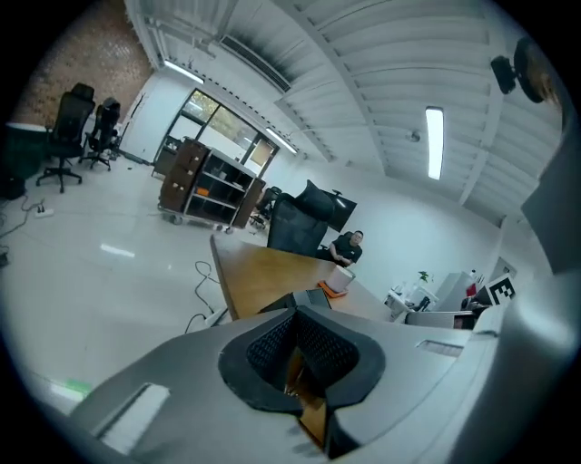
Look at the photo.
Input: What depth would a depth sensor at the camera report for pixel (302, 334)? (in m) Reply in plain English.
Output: Somewhere near 0.1 metres.
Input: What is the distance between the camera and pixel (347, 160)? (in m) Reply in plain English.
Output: Around 3.1 metres.
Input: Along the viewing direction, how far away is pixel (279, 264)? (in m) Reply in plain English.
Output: Close to 0.5 metres.
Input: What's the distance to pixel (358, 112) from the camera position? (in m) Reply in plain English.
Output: Somewhere near 1.6 metres.
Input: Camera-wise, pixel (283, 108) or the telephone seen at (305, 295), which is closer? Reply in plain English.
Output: The telephone seen at (305, 295) is the nearer one.
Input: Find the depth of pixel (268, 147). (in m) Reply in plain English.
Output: It's roughly 3.8 metres from the lens.
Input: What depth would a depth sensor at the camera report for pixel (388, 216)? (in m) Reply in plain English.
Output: It's 2.1 metres away.
